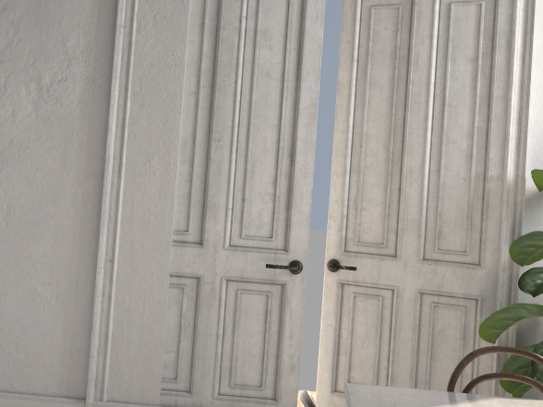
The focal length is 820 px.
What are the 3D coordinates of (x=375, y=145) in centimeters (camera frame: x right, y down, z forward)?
(63, -36, 503)

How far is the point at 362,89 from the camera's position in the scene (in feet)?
16.6

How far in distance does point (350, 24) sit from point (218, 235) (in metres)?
1.57

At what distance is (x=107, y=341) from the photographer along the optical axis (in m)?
4.72

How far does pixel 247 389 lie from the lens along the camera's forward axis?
475 cm

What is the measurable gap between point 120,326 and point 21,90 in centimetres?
150

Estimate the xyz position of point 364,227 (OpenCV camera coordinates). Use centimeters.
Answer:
(57, 15, 504)

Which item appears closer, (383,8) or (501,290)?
(501,290)

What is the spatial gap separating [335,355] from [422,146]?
1.38m

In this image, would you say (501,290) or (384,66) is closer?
(501,290)

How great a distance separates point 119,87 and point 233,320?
4.95ft

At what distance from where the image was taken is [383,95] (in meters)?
5.01

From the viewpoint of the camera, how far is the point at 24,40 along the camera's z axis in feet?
15.6

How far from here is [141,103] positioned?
473 centimetres

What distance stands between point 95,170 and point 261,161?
970mm

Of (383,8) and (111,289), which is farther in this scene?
(383,8)

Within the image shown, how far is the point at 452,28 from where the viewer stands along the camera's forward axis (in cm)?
485

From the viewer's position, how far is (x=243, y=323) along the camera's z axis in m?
4.76

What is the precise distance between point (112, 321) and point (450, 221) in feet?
6.71

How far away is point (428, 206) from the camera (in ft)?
16.0

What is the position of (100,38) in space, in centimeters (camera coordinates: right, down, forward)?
(-101, -97, 474)
